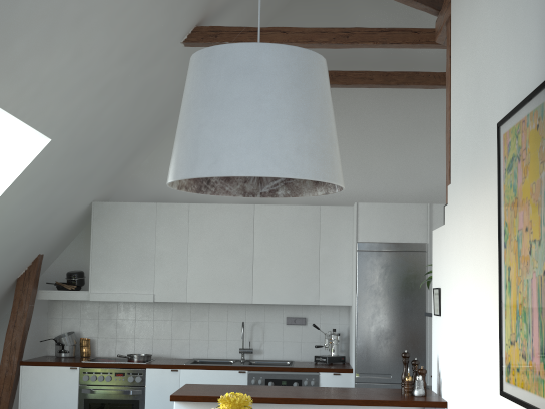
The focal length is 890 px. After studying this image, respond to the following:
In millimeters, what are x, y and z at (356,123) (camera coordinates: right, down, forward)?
(813, -783, 8646)

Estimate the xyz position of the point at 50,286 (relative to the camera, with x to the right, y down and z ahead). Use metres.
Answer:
(-2.15, 0.79, 8.59)

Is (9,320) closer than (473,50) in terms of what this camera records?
No

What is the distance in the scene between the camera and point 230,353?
8458mm

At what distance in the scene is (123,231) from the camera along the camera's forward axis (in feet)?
26.8

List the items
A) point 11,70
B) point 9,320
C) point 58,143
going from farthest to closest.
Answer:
point 9,320
point 58,143
point 11,70

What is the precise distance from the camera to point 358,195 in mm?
8577

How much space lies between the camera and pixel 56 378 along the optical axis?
7754 millimetres

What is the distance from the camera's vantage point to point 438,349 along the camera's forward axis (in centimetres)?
574

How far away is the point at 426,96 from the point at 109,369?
394 cm

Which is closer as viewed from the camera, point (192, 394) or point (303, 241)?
point (192, 394)

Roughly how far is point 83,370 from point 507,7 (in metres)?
5.23

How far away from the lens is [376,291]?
770 cm

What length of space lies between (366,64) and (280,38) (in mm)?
1958

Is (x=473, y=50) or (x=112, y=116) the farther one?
(x=112, y=116)

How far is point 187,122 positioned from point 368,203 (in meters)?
4.63

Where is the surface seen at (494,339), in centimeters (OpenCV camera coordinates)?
(101, 62, 405)

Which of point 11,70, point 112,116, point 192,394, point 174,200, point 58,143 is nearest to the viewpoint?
point 11,70

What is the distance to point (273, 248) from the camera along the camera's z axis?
26.5 feet

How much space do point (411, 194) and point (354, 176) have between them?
58 cm

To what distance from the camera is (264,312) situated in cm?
849

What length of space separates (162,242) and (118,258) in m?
0.43

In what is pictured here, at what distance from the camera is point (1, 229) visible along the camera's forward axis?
6.70 metres
